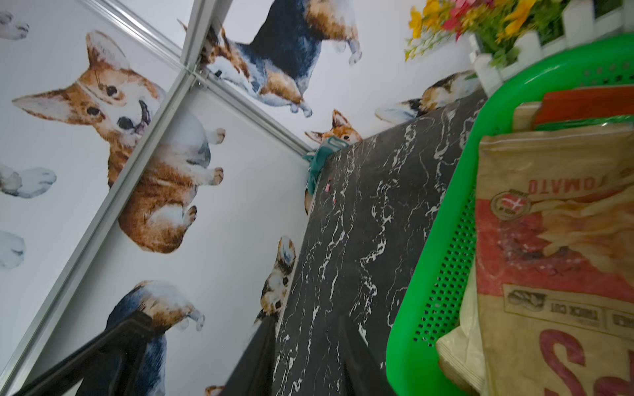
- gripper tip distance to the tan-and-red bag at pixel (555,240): 22.0 cm.
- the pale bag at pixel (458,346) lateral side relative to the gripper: Right.
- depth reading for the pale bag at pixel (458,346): 22.8 cm.
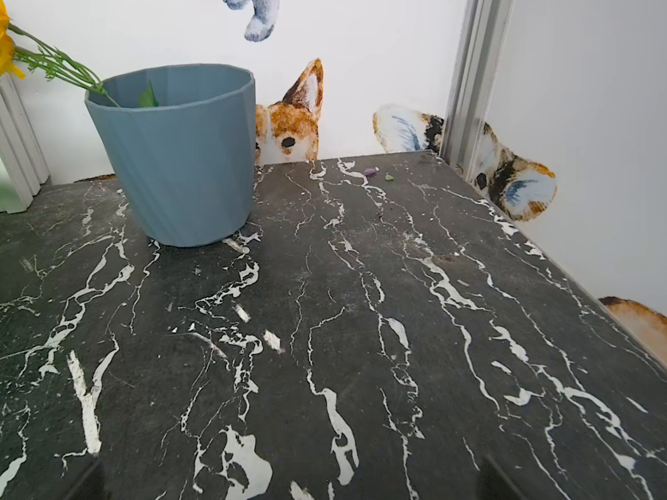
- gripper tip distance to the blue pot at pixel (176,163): 24.1 cm.
